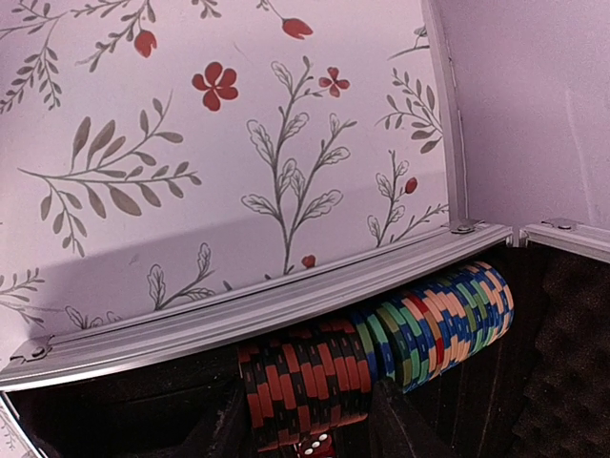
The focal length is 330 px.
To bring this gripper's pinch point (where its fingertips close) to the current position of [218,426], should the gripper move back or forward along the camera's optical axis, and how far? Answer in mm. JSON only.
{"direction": "back", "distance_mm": 27}

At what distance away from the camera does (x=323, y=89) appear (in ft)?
0.386

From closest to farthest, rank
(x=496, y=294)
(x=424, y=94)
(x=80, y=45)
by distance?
(x=80, y=45) < (x=496, y=294) < (x=424, y=94)

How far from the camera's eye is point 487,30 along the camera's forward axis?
15.8 cm

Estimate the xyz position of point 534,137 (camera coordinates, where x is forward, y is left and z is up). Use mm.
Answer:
(154, -134, 52)

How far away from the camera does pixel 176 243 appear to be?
10.7 cm

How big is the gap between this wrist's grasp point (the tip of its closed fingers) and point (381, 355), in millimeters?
25

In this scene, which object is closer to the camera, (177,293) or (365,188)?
(177,293)

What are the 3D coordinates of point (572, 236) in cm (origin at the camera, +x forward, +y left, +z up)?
(9.8, -10.4, -0.4)

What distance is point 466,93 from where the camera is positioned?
19.5cm

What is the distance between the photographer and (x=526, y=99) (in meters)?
0.152

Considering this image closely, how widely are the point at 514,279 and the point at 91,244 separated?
0.167 m

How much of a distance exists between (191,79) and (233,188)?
0.137 ft

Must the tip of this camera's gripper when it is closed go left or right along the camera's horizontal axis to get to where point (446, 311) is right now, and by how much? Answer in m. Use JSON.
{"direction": "right", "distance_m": 0.048}

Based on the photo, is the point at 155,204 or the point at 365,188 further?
the point at 365,188

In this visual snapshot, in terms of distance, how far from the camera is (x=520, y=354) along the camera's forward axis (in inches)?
5.10

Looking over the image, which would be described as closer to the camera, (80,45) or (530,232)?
(80,45)

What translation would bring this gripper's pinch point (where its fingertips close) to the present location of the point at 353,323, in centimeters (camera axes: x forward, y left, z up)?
(0.7, -1.4, 2.1)

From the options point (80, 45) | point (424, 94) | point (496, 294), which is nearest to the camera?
point (80, 45)

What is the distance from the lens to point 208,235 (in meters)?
0.111

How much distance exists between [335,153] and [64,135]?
0.101 meters

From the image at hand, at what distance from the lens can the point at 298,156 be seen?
11.8cm

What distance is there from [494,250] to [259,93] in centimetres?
11.5

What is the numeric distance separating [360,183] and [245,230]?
4.9cm

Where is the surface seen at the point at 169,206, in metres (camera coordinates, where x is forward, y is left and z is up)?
(0.104, 0.047, 0.007)

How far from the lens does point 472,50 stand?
17.6 centimetres

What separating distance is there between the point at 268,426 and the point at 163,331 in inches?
1.70
